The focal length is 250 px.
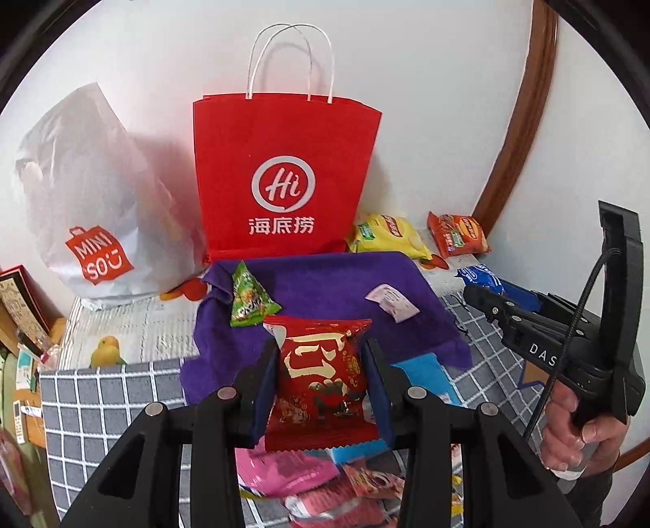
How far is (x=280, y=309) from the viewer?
1.121 ft

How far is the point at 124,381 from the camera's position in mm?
220

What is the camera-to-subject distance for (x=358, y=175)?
320mm

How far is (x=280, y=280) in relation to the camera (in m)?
0.390

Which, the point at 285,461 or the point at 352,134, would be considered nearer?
the point at 285,461

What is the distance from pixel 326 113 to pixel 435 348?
325 mm

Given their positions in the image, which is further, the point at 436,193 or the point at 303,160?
the point at 436,193

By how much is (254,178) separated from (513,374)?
50.5cm

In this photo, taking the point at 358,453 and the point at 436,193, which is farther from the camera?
the point at 436,193

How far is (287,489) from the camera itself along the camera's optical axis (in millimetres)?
156

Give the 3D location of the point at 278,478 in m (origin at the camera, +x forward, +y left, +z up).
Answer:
(0.157, 0.035, -0.161)

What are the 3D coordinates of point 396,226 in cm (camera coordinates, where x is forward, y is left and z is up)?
(49.0, -15.5, 11.5)

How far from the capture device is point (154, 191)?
0.857ft

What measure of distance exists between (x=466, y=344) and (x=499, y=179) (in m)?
0.487

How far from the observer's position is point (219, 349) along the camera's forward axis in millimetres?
261

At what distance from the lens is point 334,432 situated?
3.61 inches

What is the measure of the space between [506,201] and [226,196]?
2.266ft

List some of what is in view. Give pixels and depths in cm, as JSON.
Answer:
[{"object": "purple cloth", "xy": [325, 284], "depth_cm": 39.9}, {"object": "red foil snack packet", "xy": [321, 374], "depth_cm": 9.8}, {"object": "red paper carrier bag", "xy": [284, 175], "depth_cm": 29.8}]
